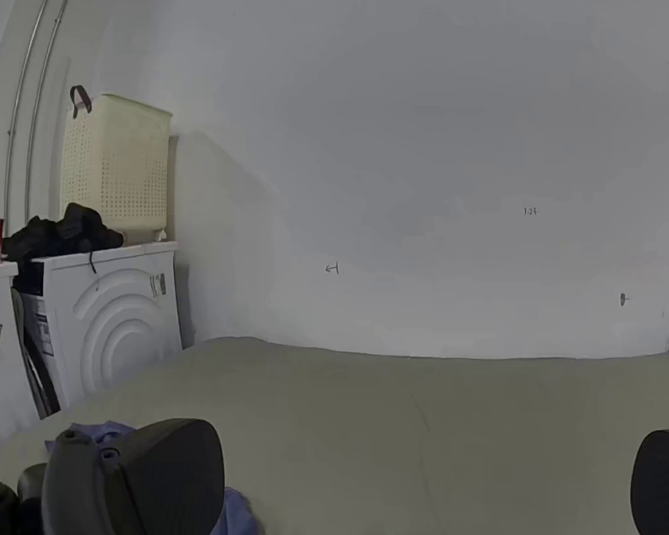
greater camera distance (point 507,159, point 666,411) ... point 507,159
depth at point 244,434 ... 673 mm
true distance point 667,80 to point 440,516 ... 1436 mm
